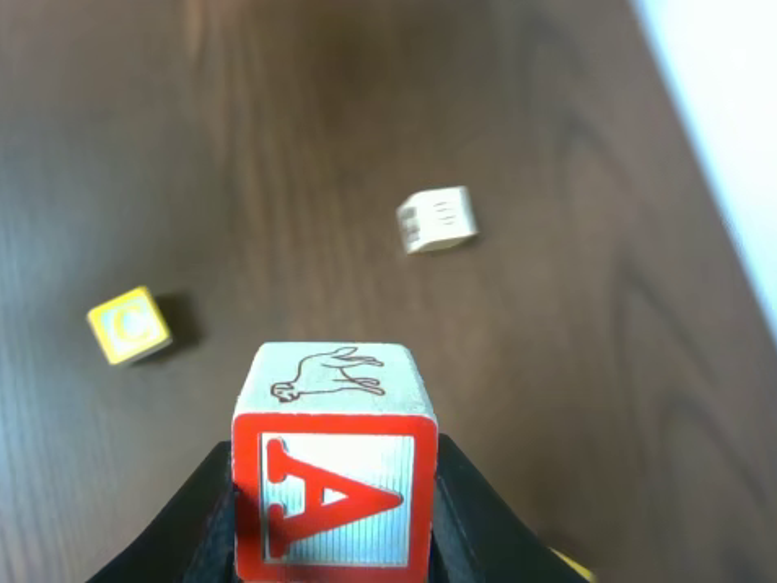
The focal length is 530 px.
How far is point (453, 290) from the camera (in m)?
0.332
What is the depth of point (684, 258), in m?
0.374
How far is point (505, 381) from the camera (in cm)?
32.7
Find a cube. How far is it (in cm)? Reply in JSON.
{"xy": [334, 425], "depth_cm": 7.2}
